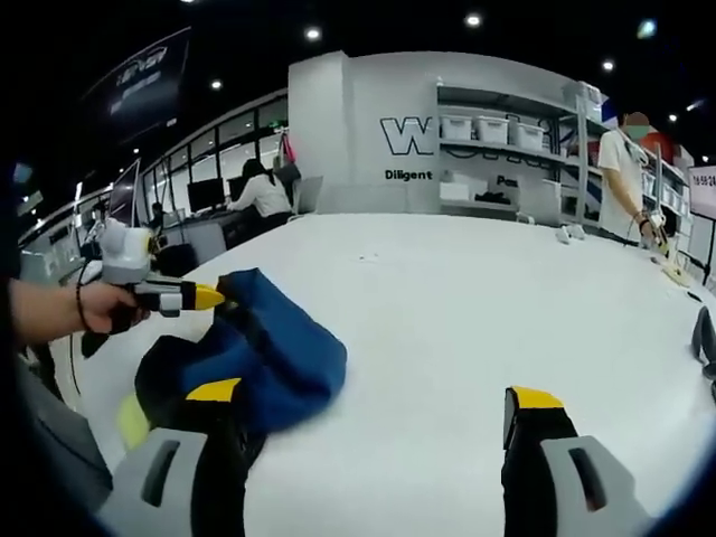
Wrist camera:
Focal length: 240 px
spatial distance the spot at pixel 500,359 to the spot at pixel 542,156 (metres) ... 2.2
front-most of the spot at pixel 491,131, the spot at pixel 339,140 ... spot at pixel 491,131
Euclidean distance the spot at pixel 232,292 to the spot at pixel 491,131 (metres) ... 2.2
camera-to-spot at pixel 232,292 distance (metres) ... 0.3
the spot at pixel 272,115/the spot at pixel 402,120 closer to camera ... spot at pixel 402,120
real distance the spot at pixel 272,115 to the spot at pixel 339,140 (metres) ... 1.7
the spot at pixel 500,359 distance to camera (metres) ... 0.2
